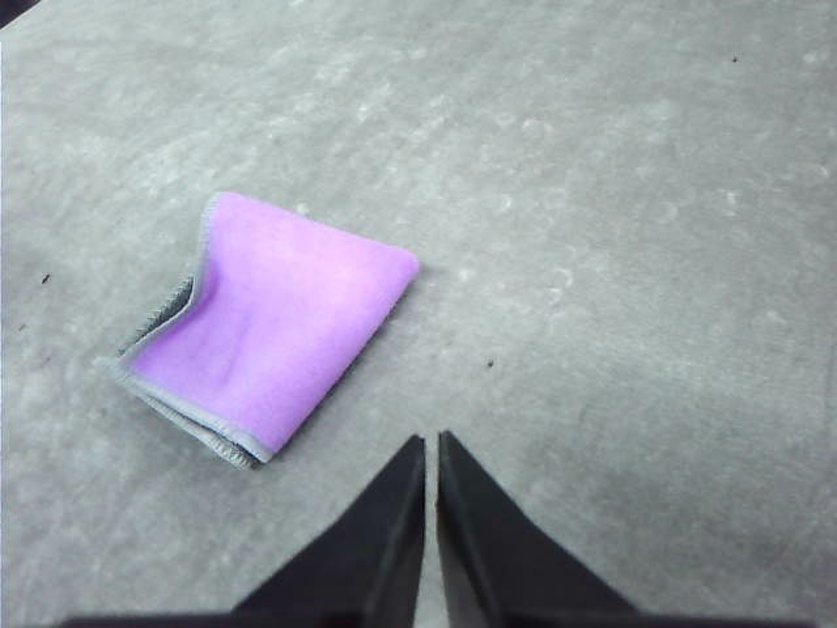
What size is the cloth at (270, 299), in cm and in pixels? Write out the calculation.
True size ≈ 12.5 cm
Edges: (181, 427), (322, 225)
Size in the image = sqrt((322 - 181)^2 + (427 - 225)^2) = 246 px
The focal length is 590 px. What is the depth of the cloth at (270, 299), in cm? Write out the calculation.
Distance = focal length * true size / size in the image = 590 * 12.5 / 246 = 30.0 cm
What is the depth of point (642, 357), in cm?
25.3
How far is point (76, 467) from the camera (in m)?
0.296
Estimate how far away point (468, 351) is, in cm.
27.7
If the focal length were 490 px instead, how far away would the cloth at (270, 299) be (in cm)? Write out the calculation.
Distance = focal length * true size / size in the image = 490 * 12.5 / 246 = 24.9 cm
